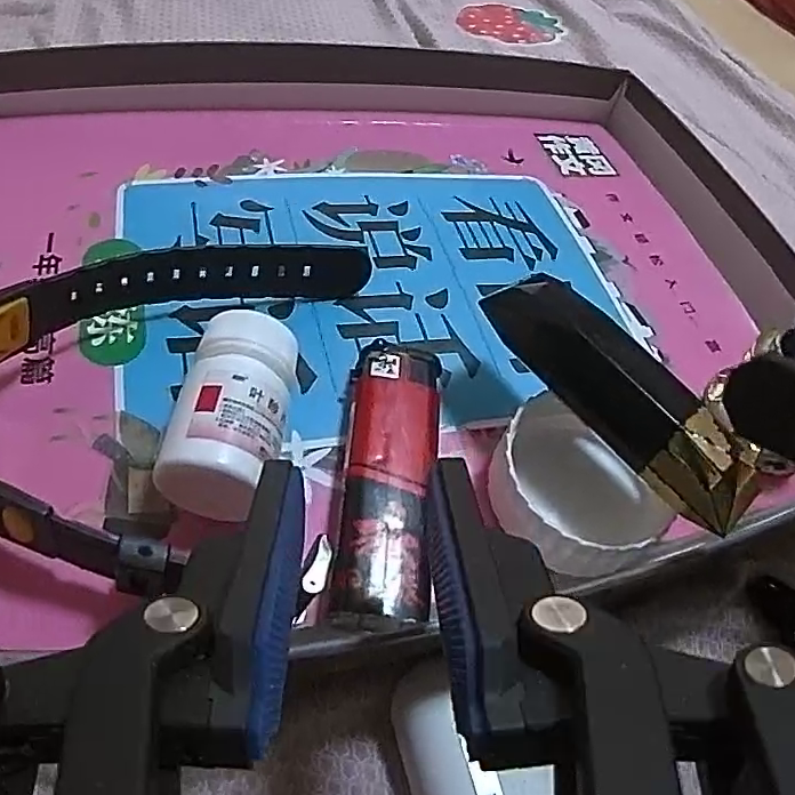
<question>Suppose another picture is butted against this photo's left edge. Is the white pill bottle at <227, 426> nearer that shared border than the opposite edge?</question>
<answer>yes</answer>
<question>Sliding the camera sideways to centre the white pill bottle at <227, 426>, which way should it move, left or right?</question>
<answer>left</answer>
